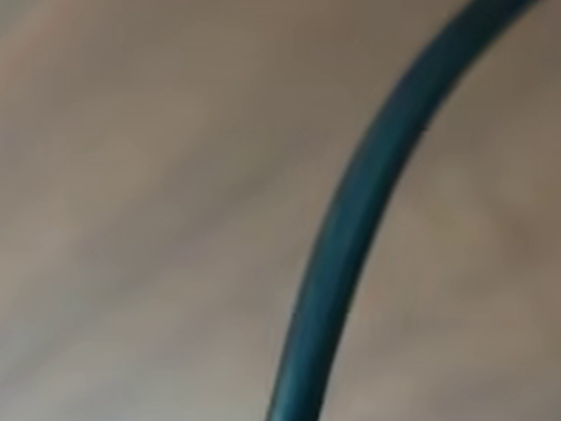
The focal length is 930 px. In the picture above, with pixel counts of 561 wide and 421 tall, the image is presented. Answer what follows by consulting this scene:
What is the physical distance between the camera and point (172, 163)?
1.508ft

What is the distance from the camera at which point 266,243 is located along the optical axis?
0.405 meters

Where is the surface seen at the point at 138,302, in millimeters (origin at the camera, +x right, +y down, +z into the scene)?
(-69, 45, 443)

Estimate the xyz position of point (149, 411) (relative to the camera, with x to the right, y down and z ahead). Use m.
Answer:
(-0.060, 0.092, 0.417)

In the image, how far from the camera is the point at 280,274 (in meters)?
0.395

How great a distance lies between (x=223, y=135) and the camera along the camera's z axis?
44.2cm

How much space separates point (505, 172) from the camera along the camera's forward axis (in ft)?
1.132

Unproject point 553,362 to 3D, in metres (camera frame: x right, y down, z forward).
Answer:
(0.092, 0.052, 0.311)

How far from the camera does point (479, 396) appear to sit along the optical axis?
1.060 ft

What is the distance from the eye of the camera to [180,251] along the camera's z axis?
1.431 ft

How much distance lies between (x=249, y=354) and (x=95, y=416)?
3.77 inches

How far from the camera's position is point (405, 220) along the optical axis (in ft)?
1.195

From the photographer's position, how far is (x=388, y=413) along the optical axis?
34.2 centimetres
